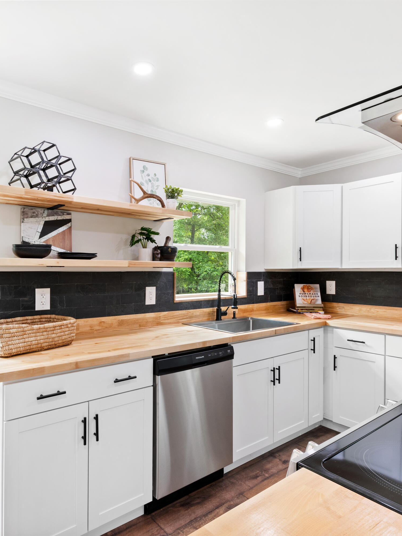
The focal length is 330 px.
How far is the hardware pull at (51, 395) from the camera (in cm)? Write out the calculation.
Edge pixels: (36, 398), (65, 391)
True size ≈ 13.0 cm
Apparent size = √((65 − 36)² + (398 − 391)²) = 30 px
Distance from the camera = focal length × true size ÷ apparent size = 330 × 13.0 ÷ 30 = 143.0 cm
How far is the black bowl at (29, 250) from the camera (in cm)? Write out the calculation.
Edge pixels: (12, 249), (51, 250)
True size ≈ 21.8 cm
Apparent size = √((51 − 12)² + (250 − 249)²) = 39 px
Distance from the camera = focal length × true size ÷ apparent size = 330 × 21.8 ÷ 39 = 184.5 cm
